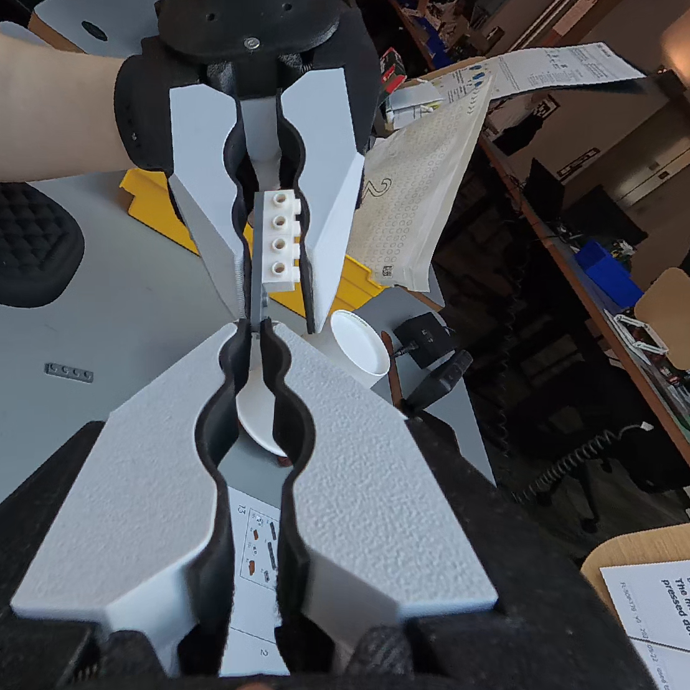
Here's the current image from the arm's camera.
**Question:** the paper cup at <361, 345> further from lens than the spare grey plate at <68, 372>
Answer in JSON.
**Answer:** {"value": true}

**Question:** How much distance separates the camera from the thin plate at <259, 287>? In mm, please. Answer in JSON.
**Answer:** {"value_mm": 157}

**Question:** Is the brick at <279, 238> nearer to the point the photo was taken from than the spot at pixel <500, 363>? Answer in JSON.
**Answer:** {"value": true}

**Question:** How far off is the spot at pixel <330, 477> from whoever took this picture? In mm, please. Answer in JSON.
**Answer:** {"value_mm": 83}

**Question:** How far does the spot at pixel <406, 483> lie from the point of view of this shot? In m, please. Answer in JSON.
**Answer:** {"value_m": 0.084}

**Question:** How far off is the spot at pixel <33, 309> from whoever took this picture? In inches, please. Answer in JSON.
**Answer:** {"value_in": 13.6}

